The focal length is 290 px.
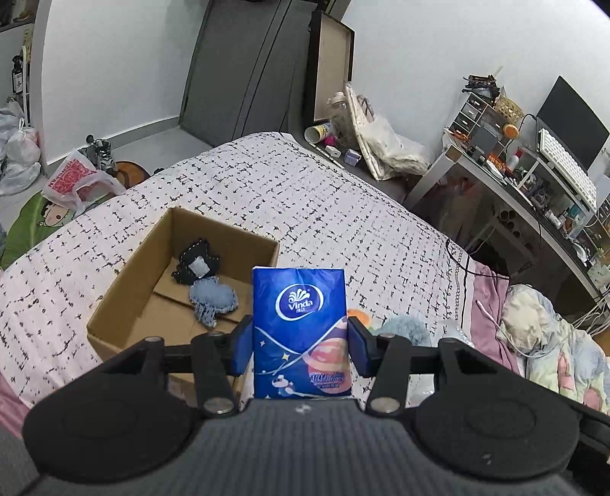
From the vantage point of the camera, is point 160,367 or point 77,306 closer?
point 160,367

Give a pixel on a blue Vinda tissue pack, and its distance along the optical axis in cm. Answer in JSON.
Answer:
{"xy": [299, 328], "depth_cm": 13.4}

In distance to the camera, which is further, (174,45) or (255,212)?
(174,45)

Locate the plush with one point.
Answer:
(403, 330)

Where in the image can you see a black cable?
(476, 274)

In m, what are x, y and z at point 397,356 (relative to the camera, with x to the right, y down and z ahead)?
(0.031, 0.033, 0.085)

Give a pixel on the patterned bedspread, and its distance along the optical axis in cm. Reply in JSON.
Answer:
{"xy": [305, 198], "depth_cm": 60.6}

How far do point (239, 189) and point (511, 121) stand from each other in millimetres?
941

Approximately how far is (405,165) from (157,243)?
2.632 feet

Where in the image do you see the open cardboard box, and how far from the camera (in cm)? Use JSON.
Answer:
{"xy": [126, 286], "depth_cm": 26.0}

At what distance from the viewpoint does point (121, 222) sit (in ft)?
1.28

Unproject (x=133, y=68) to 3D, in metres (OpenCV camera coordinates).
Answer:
(-0.825, -0.911, 0.982)

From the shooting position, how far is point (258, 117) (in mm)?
1324

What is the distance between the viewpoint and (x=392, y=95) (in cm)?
99.6

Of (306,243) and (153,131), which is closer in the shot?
(306,243)

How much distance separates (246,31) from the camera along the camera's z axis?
107.3 centimetres

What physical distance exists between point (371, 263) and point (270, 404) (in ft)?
1.61

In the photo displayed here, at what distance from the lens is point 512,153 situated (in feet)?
2.70

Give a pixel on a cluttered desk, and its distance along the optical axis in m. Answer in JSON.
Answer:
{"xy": [533, 179], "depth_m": 0.736}

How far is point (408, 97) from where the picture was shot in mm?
968

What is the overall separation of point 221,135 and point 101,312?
1.48 m

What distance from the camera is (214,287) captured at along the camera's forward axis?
1.170 feet

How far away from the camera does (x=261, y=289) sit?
14.0 cm
